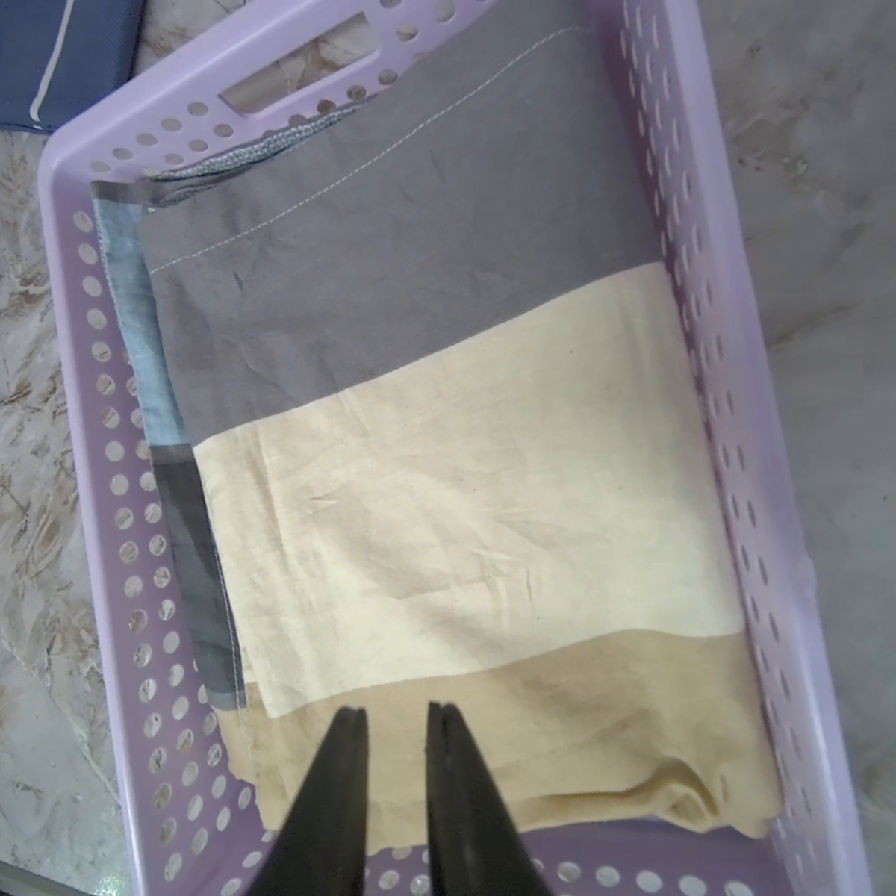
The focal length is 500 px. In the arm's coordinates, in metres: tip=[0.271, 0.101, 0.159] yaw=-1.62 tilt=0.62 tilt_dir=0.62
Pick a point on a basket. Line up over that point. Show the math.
Basket: pixel (163, 122)
Spot straight below the gripper: (507, 600)
Offset right in the picture: about -0.140 m
Offset up in the picture: about 0.177 m
Picture right, in the arm's axes = (cos(yaw), sin(yaw)) = (cos(-1.62), sin(-1.62)) = (-0.049, -0.999)
Picture up, in the arm's axes = (-sin(yaw), cos(yaw)) = (0.999, -0.049)
Move = offset right * picture right + offset up * picture up = -0.140 * (-0.049, -0.999) + 0.177 * (0.999, -0.049) = (0.184, 0.131) m
New position = tip + move = (0.271, 0.101) + (0.184, 0.131) = (0.455, 0.232) m
Distance to move = sqrt(0.184^2 + 0.131^2) = 0.226 m
Lined up already (within 0.02 m)? 0.226 >= 0.02, so no
